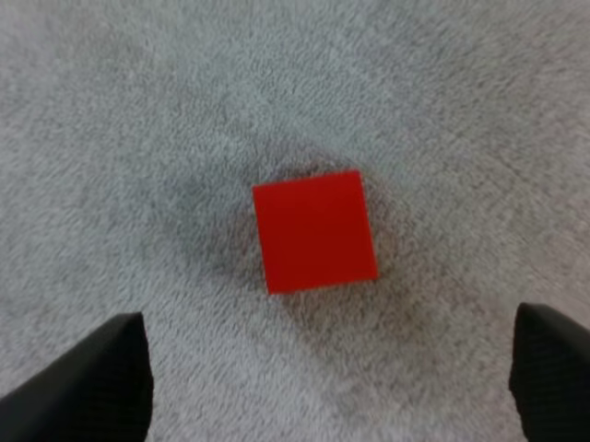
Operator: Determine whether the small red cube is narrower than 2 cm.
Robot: no
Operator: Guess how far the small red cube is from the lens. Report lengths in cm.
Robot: 19.9 cm
